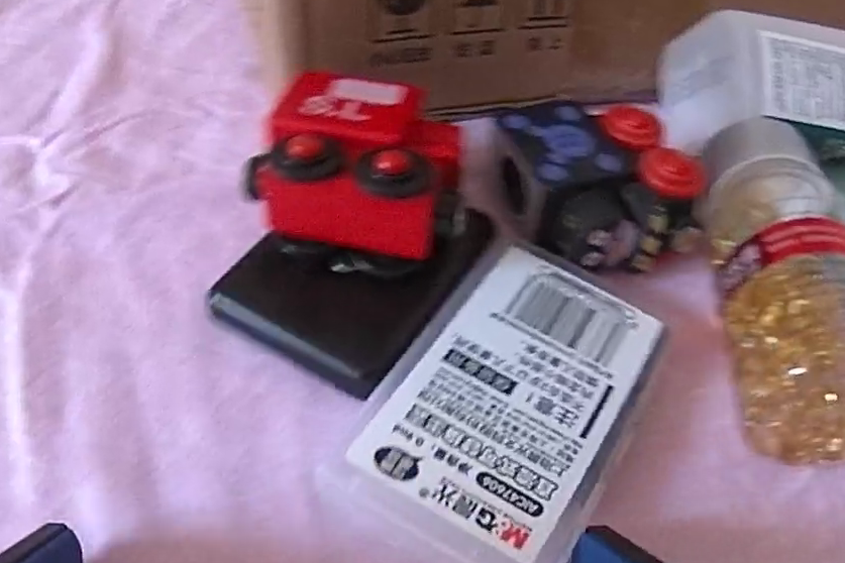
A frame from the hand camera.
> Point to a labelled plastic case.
(502, 412)
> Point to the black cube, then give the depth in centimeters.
(597, 186), 18.7 centimetres
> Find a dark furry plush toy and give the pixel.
Can't see any dark furry plush toy
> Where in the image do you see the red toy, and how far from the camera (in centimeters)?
(351, 172), 17.0 centimetres
